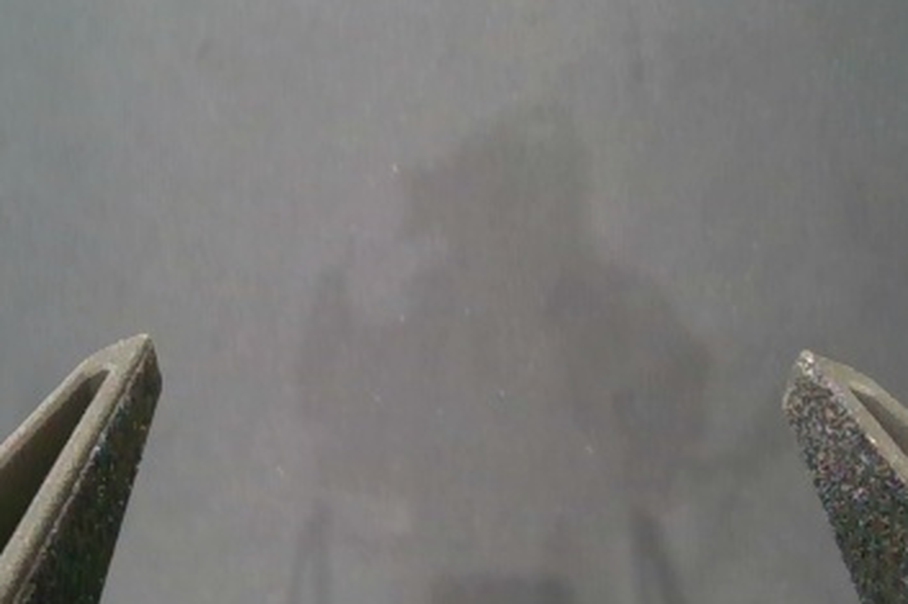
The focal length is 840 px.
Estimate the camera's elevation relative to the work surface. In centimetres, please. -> The camera is at 26.9 cm.
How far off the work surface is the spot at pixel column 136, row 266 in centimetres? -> It's 0.0 cm up.
